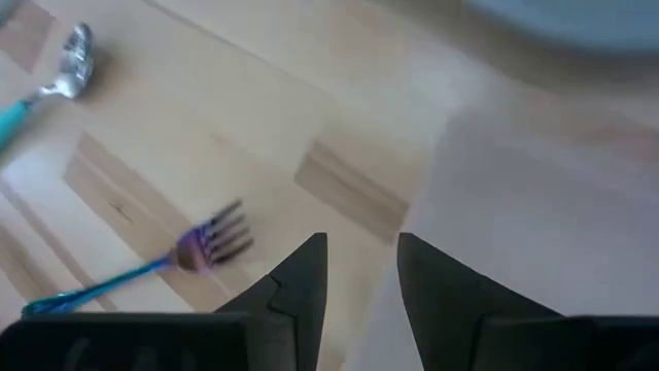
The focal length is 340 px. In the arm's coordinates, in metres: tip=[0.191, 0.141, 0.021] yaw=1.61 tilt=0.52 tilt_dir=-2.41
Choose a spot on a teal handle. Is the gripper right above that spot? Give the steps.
Teal handle: at (14, 114)
Spot straight below the gripper: (387, 233)
Gap right in the image: about -0.258 m
Gap up in the image: about 0.073 m
Image right, in the arm's axes = (cos(yaw), sin(yaw)) = (cos(1.61), sin(1.61)) = (-0.039, 0.999)
Image up, in the arm's axes = (-sin(yaw), cos(yaw)) = (-0.999, -0.039)
Move = gap right * image right + gap up * image up = -0.258 * (-0.039, 0.999) + 0.073 * (-0.999, -0.039) = (-0.063, -0.261) m
New position = tip + move = (0.191, 0.141) + (-0.063, -0.261) = (0.128, -0.120) m
Length of the move = sqrt((-0.063)^2 + (-0.261)^2) = 0.268 m
Lined up (within 0.02 m)? 0.268 >= 0.02, so no
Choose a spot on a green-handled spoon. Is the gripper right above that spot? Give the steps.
Green-handled spoon: at (76, 63)
Spot straight below the gripper: (387, 233)
Gap right in the image: about -0.191 m
Gap up in the image: about 0.100 m
Image right, in the arm's axes = (cos(yaw), sin(yaw)) = (cos(1.61), sin(1.61)) = (-0.039, 0.999)
Image up, in the arm's axes = (-sin(yaw), cos(yaw)) = (-0.999, -0.039)
Move = gap right * image right + gap up * image up = -0.191 * (-0.039, 0.999) + 0.100 * (-0.999, -0.039) = (-0.092, -0.195) m
New position = tip + move = (0.191, 0.141) + (-0.092, -0.195) = (0.099, -0.054) m
Length of the move = sqrt((-0.092)^2 + (-0.195)^2) = 0.216 m
Lined up (within 0.02 m)? 0.216 >= 0.02, so no
